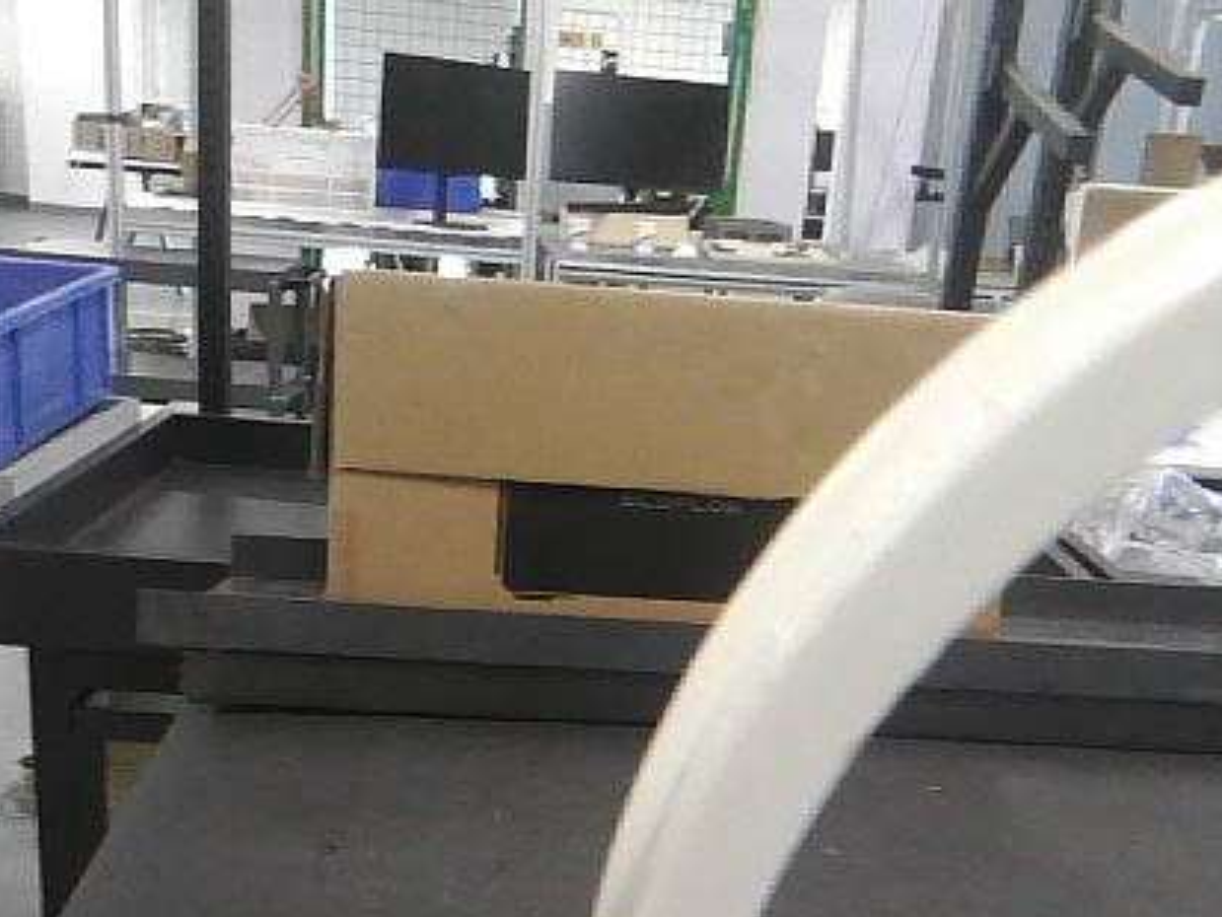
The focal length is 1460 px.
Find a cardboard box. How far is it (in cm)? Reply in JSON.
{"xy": [584, 451], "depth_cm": 93.1}
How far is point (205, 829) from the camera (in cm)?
81.3
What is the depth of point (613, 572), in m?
0.96
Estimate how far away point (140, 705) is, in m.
1.46
